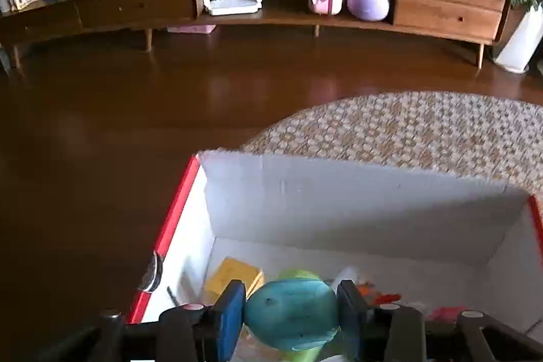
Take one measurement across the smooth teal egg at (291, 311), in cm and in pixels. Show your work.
Real size ≈ 2.8 cm
Endpoints: (291, 278), (291, 350)
Apparent size = 350 - 278 = 72 px
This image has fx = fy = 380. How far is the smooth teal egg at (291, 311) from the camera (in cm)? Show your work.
Distance from the camera = focal length × real size / apparent size = 380 × 2.8 / 72 = 14.8 cm
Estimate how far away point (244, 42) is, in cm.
167.0
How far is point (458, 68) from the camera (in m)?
1.570
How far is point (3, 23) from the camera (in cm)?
138.4
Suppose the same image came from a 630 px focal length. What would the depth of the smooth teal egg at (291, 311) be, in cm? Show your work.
Distance from the camera = focal length × real size / apparent size = 630 × 2.8 / 72 = 24.5 cm
